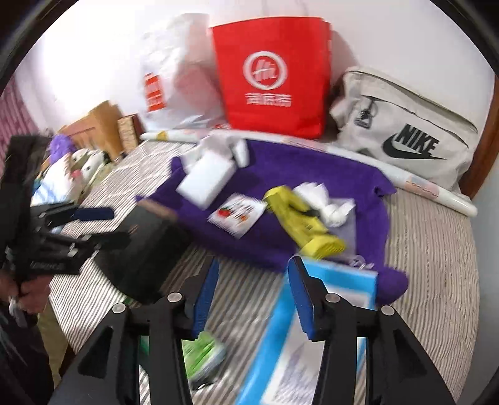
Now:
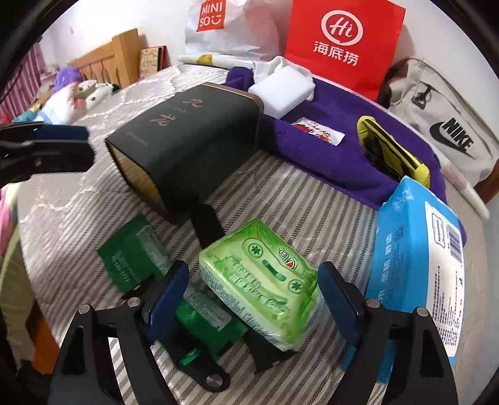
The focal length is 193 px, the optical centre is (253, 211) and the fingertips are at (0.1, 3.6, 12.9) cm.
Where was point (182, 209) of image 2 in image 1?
[144, 298]
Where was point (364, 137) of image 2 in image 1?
[274, 211]
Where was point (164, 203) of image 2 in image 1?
[131, 297]
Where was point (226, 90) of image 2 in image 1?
[150, 209]
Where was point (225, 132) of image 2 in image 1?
[150, 254]
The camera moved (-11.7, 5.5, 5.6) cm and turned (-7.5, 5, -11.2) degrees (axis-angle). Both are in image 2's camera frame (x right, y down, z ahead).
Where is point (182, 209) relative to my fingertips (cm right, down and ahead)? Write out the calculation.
In image 1: (144, 298)
Lens distortion: too large to triangulate
Estimated depth: about 13.6 cm
Right of the camera: about -5.3 cm
Down from the camera: about -0.2 cm
Offset = (right, down, depth) - fingertips = (-5.3, -0.2, 13.6) - (0.1, 3.6, 12.9) = (-5.4, -3.8, 0.7) cm
Between the fingers? no
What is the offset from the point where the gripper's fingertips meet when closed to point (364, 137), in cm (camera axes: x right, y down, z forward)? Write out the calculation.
In image 1: (274, 211)
Lens distortion: too large to triangulate
Estimated depth: about 17.8 cm
Right of the camera: about 12.5 cm
Down from the camera: about -8.3 cm
Offset = (right, down, depth) - fingertips = (12.5, -8.3, 17.8) - (0.1, 3.6, 12.9) = (12.4, -11.9, 4.9) cm
Between the fingers? no
